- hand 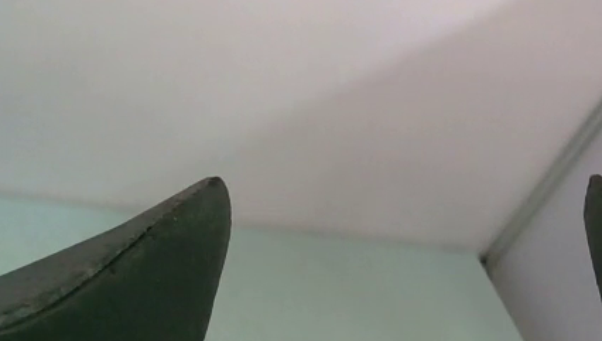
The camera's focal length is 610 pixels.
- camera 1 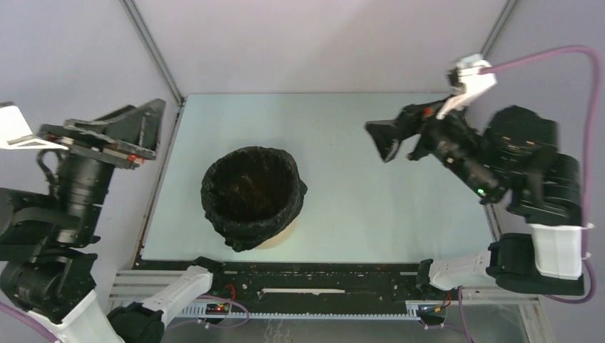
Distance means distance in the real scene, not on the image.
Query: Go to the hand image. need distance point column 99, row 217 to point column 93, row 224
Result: 1.9cm
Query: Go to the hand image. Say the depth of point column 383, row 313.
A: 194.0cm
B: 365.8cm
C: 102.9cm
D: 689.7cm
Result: C
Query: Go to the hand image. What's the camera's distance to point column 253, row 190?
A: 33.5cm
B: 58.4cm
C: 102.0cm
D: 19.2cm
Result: C
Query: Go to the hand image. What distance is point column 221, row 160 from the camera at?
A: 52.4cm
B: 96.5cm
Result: B
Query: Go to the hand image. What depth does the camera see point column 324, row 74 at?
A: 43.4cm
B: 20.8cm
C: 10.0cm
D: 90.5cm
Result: D
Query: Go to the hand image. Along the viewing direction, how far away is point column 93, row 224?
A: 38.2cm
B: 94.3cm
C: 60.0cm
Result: B
